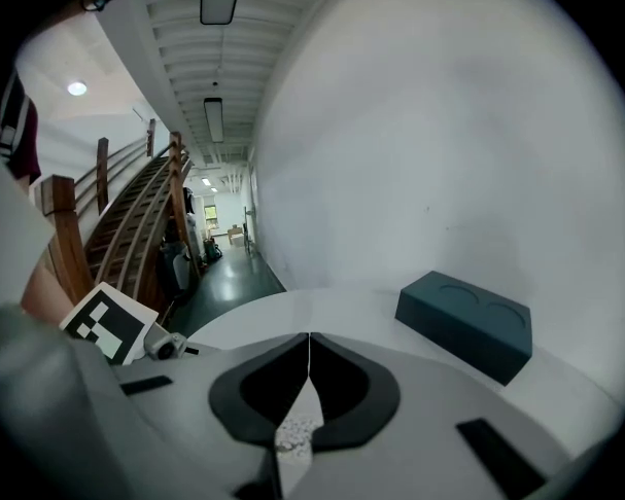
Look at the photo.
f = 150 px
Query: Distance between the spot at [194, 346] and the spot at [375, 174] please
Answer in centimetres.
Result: 55.1 centimetres
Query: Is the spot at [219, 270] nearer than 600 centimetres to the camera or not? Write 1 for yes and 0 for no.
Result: 1
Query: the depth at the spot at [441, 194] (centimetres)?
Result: 28.0 centimetres
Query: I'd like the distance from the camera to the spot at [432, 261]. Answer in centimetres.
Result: 32.4 centimetres
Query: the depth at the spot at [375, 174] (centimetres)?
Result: 43.1 centimetres
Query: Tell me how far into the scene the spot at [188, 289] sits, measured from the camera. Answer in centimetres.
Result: 176.6 centimetres
